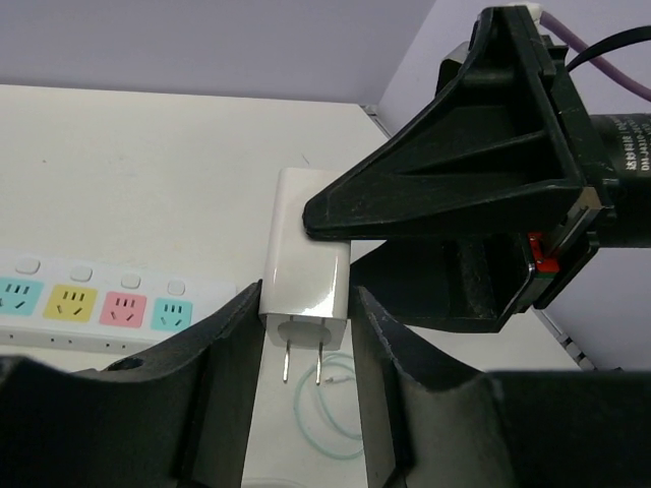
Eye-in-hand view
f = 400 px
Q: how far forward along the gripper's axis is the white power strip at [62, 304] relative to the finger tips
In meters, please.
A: Around 0.092 m.
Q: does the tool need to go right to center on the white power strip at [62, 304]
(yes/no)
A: No.
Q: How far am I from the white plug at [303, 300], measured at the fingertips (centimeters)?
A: Around 2.6 cm.
